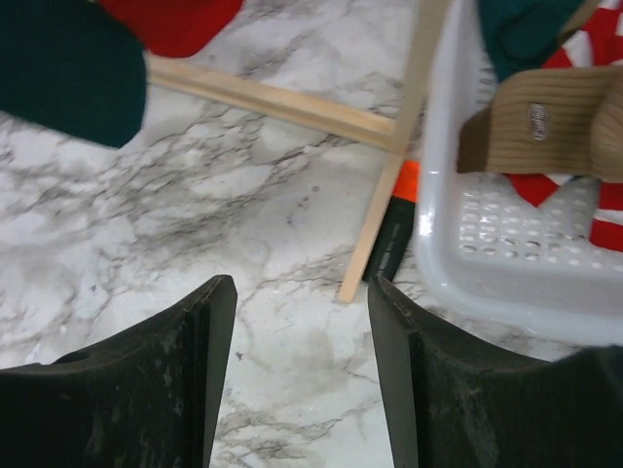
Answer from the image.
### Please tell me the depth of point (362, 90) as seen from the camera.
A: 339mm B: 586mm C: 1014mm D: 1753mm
A

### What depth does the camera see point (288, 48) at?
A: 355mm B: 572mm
A

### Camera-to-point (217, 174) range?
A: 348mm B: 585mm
A

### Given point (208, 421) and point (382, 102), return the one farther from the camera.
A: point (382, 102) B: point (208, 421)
A

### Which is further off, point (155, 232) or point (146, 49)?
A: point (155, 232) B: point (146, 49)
A

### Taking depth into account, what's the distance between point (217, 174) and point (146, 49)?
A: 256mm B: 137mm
B

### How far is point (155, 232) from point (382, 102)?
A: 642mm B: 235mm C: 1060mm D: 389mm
B

